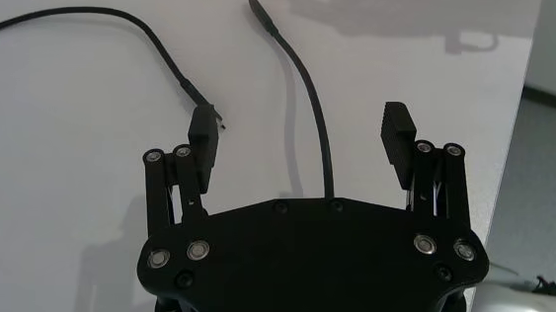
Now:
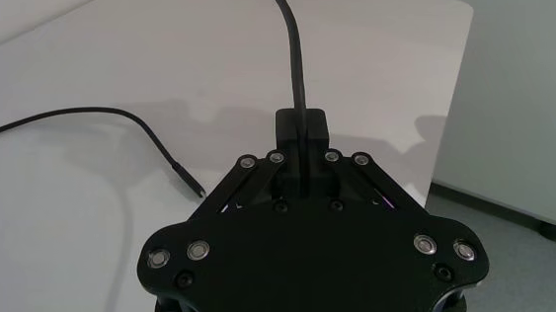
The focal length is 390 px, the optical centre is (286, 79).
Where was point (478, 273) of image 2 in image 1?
on the gripper
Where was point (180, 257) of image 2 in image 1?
on the gripper
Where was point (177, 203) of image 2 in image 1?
hidden
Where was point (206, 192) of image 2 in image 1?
[228, 116]
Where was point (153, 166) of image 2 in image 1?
[159, 83]
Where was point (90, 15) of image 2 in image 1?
out of view
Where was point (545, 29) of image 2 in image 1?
out of view
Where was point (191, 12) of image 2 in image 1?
out of view
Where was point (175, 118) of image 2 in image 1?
[182, 20]
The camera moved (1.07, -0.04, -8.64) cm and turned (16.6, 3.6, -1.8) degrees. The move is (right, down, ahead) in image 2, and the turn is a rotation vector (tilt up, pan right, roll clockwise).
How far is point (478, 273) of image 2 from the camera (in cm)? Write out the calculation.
Same point in image 1: it moves with the camera, so can't triangulate
Depth by eye ≈ 9.8 cm
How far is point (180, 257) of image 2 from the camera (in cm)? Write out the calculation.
Same point in image 1: it moves with the camera, so can't triangulate
Depth by eye ≈ 10.2 cm
